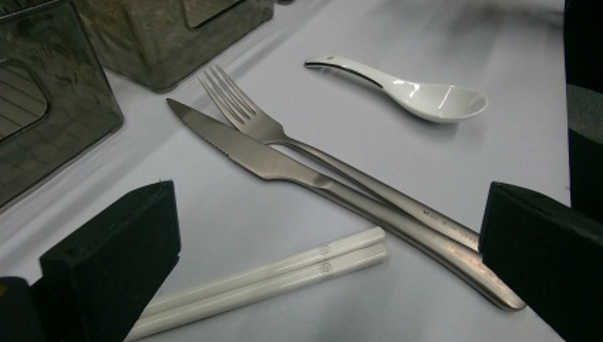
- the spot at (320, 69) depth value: 0.251 meters
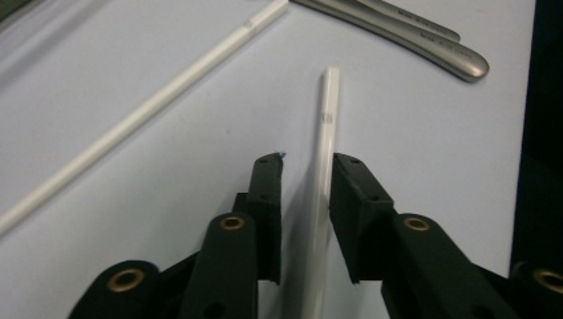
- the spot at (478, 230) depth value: 0.118 meters
